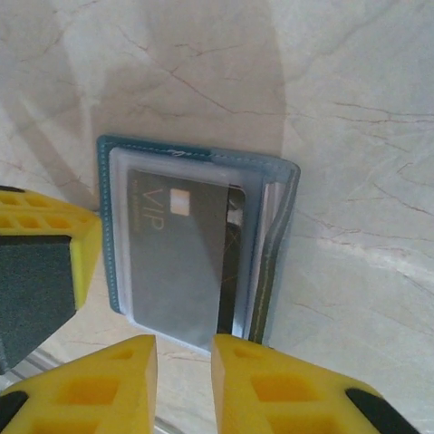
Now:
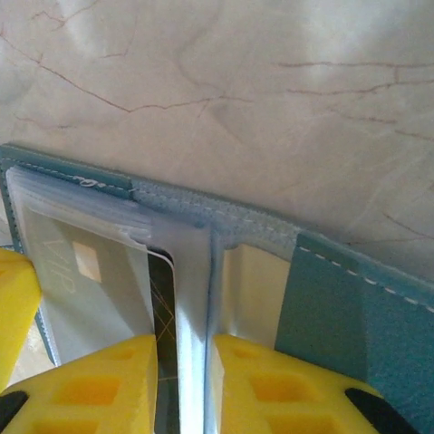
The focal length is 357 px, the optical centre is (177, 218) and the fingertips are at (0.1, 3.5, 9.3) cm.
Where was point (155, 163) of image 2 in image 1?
[243, 145]
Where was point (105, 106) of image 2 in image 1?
[216, 107]
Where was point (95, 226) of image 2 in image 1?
[194, 176]
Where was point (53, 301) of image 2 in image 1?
[138, 239]
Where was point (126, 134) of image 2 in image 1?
[227, 126]
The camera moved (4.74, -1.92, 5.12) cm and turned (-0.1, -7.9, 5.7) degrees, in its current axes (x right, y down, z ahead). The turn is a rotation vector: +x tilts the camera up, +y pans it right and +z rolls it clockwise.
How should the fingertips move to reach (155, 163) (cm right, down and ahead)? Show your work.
Same point in image 1: (243, 145)
Lens distortion: small
Corrected for the turn = (243, 145) rotated by (0.1, 7.9, -5.7) degrees = (288, 133)
Shift in x = 288 - 155 = 133 px
Pixels from centre = 288 - 177 = 111 px
Depth = (focal length * move right - pixels from centre * move ahead) / shift = (357 * 4.74 - 111 * 5.12) / 133 = (1692.18 - 568.32) / 133 = 1123.86 / 133 = 8.5 cm
Right of the camera = (x - centre x) * depth / focal length = (155 - 177) * 8.5 / 357 = -0.5 cm
Down from the camera = (y - centre y) * depth / focal length = (163 - 218) * 8.5 / 357 = -1.3 cm
From the fingertips = (right, down, depth) - fingertips = (-0.5, -1.3, 8.5) - (0.1, 3.5, 9.3) = (-0.6, -4.8, -0.8) cm
Between the fingers? no
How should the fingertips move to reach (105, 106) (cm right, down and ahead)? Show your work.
Same point in image 1: (216, 107)
Lens distortion: small
Corrected for the turn = (216, 107) rotated by (0.1, 7.9, -5.7) degrees = (255, 98)
Shift in x = 255 - 105 = 150 px
Pixels from centre = 255 - 177 = 78 px
Depth = (focal length * move right - pixels from centre * move ahead) / shift = (357 * 4.74 - 78 * 5.12) / 150 = (1692.18 - 399.36) / 150 = 1292.82 / 150 = 8.6 cm
Right of the camera = (x - centre x) * depth / focal length = (105 - 177) * 8.6 / 357 = -1.7 cm
Down from the camera = (y - centre y) * depth / focal length = (106 - 218) * 8.6 / 357 = -2.7 cm
From the fingertips = (right, down, depth) - fingertips = (-1.7, -2.7, 8.6) - (0.1, 3.5, 9.3) = (-1.8, -6.2, -0.7) cm
Between the fingers? no
